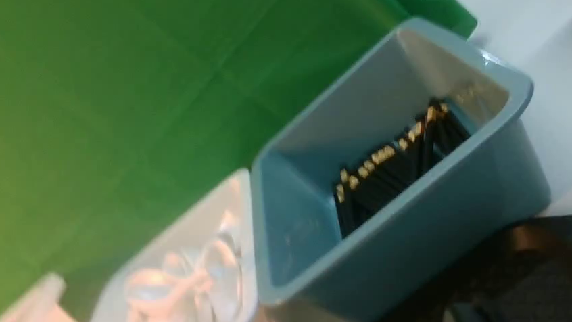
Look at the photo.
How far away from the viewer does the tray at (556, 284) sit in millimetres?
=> 341 mm
